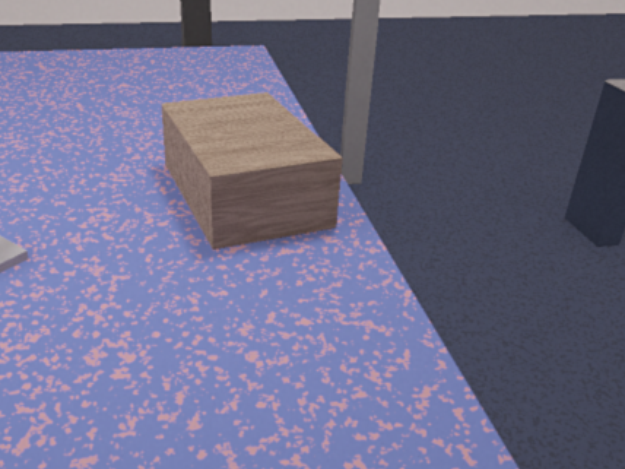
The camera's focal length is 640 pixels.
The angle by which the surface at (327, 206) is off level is 90°.
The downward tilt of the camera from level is 31°.
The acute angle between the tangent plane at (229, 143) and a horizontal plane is 0°.
